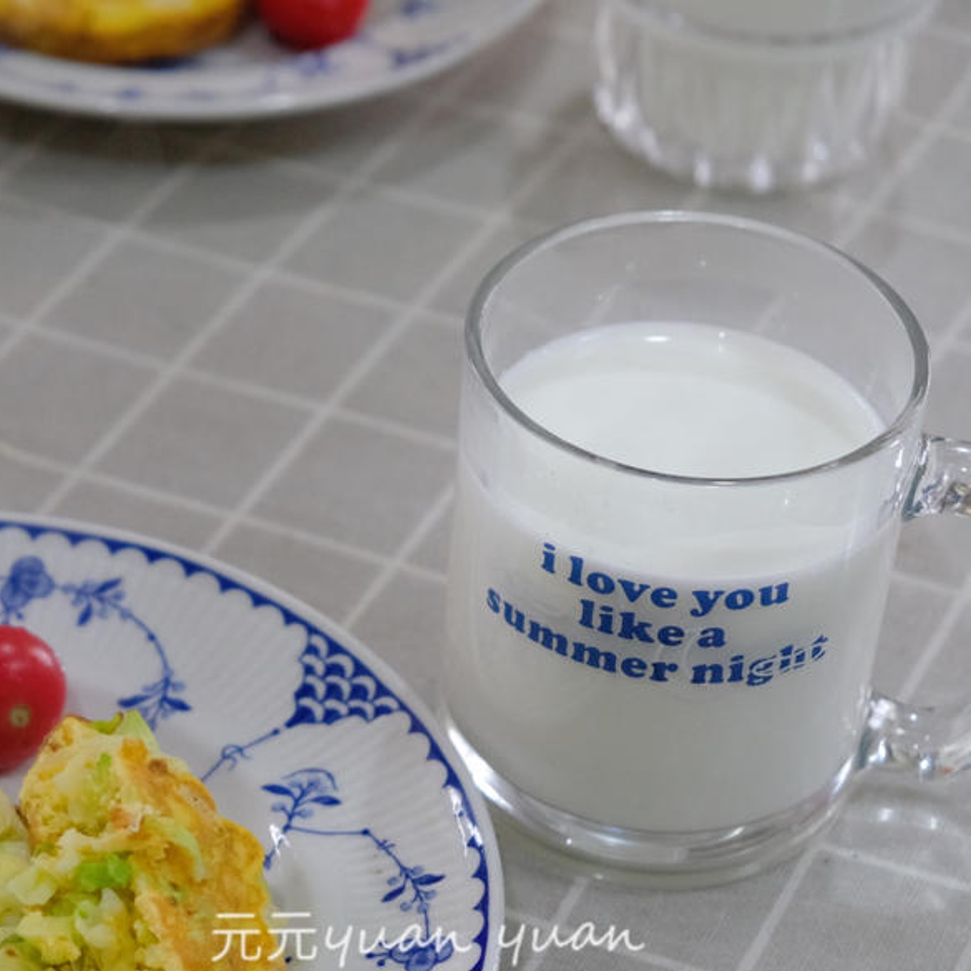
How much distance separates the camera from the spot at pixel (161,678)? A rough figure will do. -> Approximately 69 centimetres
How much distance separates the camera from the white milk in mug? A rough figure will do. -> Approximately 61 centimetres
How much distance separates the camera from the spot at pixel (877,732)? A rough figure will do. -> Approximately 68 centimetres
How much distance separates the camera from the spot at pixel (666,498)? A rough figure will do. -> Approximately 61 centimetres
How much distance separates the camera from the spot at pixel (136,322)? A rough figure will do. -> Approximately 83 centimetres
